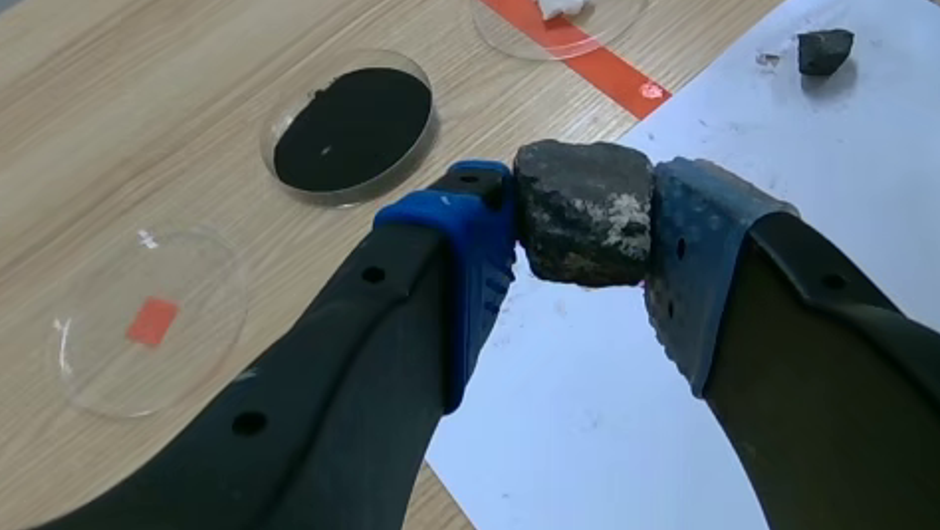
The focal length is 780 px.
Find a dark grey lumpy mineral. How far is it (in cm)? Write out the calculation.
Pixel: (586, 211)
Edge pixels: (516, 213), (651, 213)
Apparent size = 651 - 516 = 135 px
True size ~ 2.4 cm
Distance = focal length * true size / apparent size = 780 * 2.4 / 135 = 13.9 cm
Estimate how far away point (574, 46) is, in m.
0.376
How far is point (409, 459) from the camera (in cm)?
10.9
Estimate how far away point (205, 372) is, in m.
0.320
